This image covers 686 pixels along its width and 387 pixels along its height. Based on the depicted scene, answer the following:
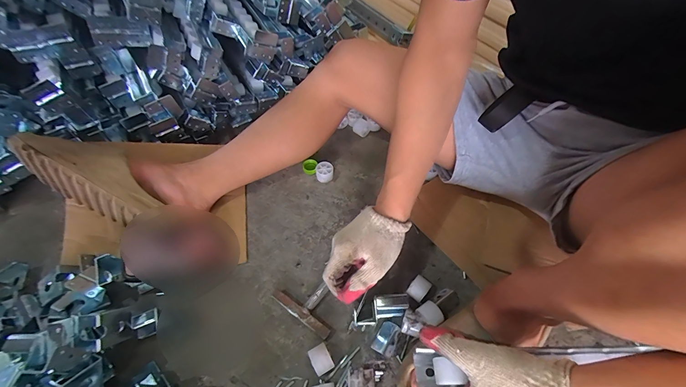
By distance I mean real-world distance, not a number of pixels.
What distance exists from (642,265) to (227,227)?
1.758 feet

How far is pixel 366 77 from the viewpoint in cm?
58.1

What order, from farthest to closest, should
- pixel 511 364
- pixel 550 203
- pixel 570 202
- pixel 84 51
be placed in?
pixel 84 51, pixel 550 203, pixel 570 202, pixel 511 364

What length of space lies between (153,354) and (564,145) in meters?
0.62

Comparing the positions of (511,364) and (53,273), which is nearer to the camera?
(511,364)

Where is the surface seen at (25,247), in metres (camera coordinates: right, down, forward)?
(-0.556, 0.094, 0.535)

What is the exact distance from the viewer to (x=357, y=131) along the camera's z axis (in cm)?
67.6

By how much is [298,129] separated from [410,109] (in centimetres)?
23.7

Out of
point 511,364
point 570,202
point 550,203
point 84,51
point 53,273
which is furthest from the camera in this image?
point 84,51

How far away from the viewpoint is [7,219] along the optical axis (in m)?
0.59

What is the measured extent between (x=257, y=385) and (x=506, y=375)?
1.042ft

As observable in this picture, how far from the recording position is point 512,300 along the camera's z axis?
358 millimetres

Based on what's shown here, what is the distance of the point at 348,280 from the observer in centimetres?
40.2

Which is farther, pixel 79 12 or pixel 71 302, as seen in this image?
pixel 79 12

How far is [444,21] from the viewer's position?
0.35 metres

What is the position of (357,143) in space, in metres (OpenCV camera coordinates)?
(0.032, -0.111, 0.676)

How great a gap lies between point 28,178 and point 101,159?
24.2 centimetres

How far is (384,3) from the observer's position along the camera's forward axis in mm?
1589

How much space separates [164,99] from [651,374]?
2.344 ft

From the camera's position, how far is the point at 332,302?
0.48 meters

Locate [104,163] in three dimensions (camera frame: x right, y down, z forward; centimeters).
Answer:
(-36.7, -4.7, 47.0)

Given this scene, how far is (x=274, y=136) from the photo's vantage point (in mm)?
551

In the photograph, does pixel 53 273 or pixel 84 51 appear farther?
pixel 84 51
